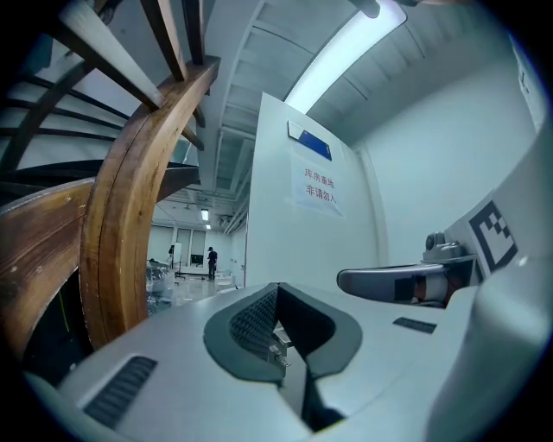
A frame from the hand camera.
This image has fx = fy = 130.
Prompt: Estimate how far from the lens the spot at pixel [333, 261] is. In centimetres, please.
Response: 48.9cm

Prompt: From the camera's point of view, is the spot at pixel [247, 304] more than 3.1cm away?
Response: yes

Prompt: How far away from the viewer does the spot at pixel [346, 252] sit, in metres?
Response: 0.548m

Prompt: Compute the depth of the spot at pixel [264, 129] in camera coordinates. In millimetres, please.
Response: 434mm

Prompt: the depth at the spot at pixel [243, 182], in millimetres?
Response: 2021mm

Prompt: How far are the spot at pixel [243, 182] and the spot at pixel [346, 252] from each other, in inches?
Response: 73.6in

